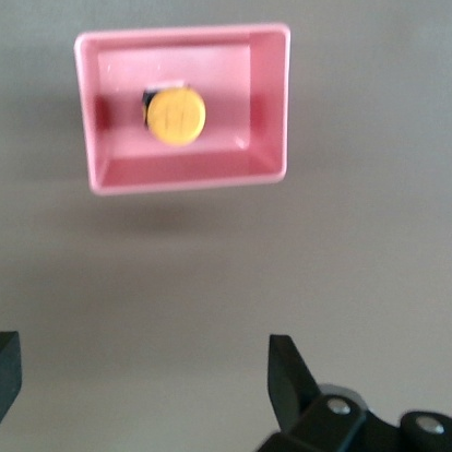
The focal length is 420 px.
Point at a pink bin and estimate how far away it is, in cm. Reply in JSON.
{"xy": [235, 64], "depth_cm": 35.0}
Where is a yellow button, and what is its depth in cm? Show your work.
Location: (177, 108)
Endpoints: (146, 116), (204, 116)
Size in pixels = 204 - 146 = 58 px
Actual size ≈ 3.8 cm
Depth = focal length * actual size / size in pixels = 420 * 3.8 / 58 = 27.5 cm
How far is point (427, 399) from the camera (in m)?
0.490
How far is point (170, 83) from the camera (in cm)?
35.0
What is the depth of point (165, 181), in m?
0.319
